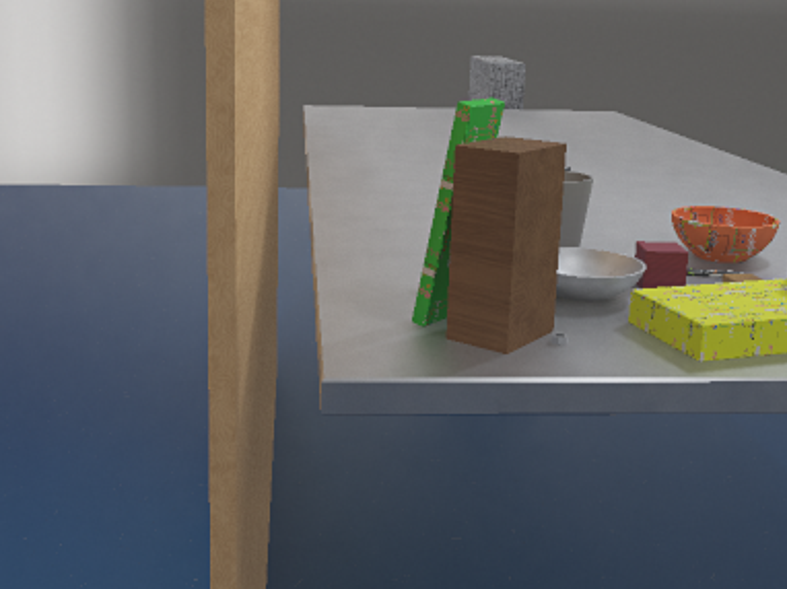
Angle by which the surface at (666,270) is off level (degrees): 90
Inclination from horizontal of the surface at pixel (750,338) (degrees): 90
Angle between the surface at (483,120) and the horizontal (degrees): 79
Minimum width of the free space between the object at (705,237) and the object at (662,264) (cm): 9
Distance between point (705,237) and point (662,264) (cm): 14
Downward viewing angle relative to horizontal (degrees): 16
